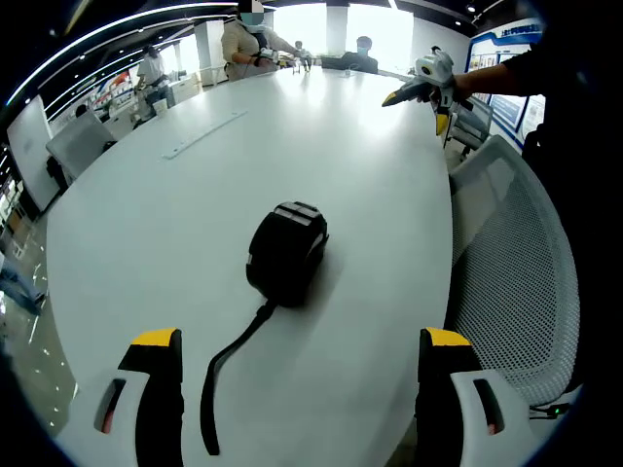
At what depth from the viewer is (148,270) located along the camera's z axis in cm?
21.6

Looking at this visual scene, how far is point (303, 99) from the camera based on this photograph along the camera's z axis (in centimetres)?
62.8

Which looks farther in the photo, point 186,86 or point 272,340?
point 186,86

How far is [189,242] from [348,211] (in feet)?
0.74

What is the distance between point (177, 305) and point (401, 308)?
0.25 metres

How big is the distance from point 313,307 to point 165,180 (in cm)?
37.3

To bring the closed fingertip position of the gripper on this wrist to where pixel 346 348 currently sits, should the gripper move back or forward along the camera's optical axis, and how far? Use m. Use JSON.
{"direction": "forward", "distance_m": 0.059}

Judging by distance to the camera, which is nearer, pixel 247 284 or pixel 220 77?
pixel 247 284

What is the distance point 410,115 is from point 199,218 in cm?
77.7

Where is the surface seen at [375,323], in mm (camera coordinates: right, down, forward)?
(70, 88, 191)

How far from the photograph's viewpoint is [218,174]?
33.8 centimetres

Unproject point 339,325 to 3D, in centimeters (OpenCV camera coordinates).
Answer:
(3.2, 8.7, 18.9)

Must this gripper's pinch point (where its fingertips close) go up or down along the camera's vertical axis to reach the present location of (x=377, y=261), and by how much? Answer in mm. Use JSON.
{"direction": "up", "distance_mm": 30}

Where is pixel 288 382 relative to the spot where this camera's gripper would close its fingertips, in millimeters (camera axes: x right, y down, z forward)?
(-20, 74, 38)

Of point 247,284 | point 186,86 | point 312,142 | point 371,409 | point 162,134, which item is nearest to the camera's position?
point 371,409

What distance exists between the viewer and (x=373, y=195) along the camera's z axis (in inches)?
12.17

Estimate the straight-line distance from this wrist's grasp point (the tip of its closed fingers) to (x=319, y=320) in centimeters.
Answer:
8.1

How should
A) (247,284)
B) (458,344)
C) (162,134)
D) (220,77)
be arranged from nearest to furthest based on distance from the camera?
(458,344)
(247,284)
(162,134)
(220,77)

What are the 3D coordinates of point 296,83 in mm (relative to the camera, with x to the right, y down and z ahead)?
(-56, -813, 864)

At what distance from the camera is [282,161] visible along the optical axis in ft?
1.17

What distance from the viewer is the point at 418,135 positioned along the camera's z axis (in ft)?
1.58

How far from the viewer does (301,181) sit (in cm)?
32.3

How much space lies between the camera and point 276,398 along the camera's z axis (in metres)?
0.14

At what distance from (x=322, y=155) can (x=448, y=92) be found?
0.31 metres

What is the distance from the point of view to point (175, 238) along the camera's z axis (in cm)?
25.0

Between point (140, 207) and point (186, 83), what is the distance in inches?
131.03

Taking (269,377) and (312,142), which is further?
(312,142)
